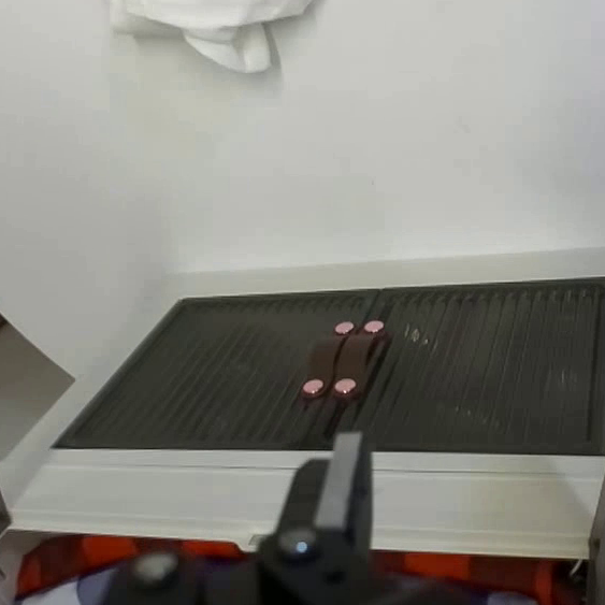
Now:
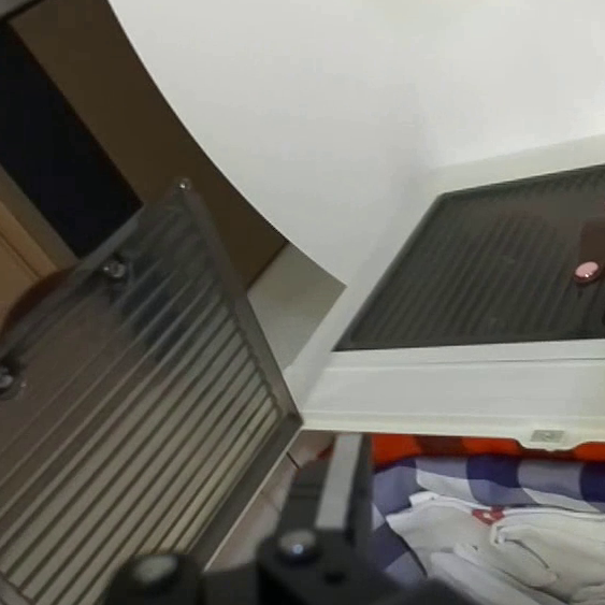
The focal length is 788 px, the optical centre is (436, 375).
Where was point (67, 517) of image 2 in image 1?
out of view
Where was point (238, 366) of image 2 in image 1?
out of view
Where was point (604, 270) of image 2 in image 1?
[328, 388]
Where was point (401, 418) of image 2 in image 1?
[119, 520]
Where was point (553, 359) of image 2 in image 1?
[277, 467]
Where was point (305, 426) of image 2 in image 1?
[13, 525]
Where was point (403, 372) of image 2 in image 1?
[128, 473]
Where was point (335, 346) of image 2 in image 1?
[56, 442]
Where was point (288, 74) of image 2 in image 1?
[30, 164]
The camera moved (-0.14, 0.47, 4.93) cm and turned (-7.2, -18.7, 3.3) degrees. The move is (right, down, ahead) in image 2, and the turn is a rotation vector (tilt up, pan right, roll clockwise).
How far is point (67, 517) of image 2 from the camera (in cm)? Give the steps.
Same point in image 1: out of view, so can't triangulate
Estimated depth ~ 38.6 cm
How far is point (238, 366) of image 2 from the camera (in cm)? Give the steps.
Same point in image 1: out of view, so can't triangulate
Estimated depth ~ 48.5 cm
